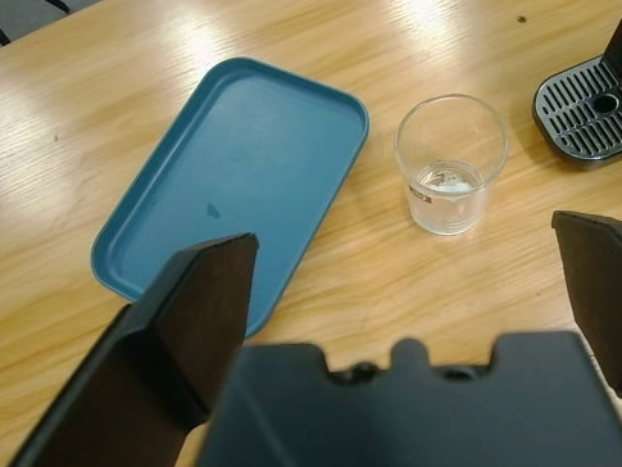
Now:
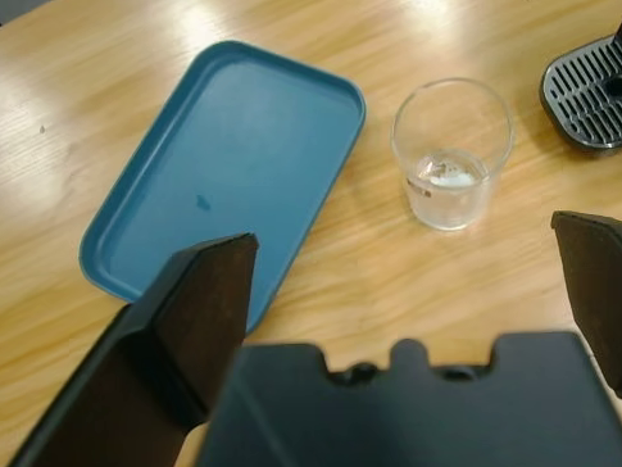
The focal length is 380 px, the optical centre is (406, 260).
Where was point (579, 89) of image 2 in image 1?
[568, 106]
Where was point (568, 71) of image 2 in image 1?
[559, 89]
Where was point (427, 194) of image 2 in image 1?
[428, 200]
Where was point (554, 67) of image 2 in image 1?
[546, 86]
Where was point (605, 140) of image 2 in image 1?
[593, 153]
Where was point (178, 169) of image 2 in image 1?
[189, 178]
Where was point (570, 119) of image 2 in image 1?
[560, 134]
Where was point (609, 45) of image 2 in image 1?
[597, 65]
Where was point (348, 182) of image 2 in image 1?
[351, 190]
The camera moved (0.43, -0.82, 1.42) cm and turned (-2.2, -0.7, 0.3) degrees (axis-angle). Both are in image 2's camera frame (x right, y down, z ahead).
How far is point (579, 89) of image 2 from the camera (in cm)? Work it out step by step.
Match in image 1: (568, 106)
Lens distortion: small
Corrected for the turn = (568, 106) rotated by (2.2, 0.7, -0.3) degrees = (575, 87)
Parallax in x = 575 − 579 = -4 px, too small to triangulate
Estimated depth ≈ 28.4 cm
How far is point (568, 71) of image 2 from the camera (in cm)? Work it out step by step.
Match in image 1: (559, 89)
Lens distortion: small
Corrected for the turn = (559, 89) rotated by (2.2, 0.7, -0.3) degrees = (566, 69)
Parallax in x = 566 − 568 = -2 px, too small to triangulate
Estimated depth ≈ 28.8 cm
